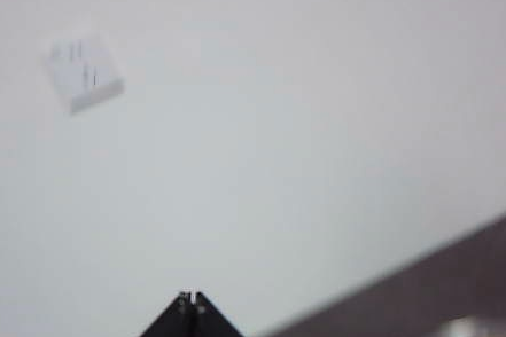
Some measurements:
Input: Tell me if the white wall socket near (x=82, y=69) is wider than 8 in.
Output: No.
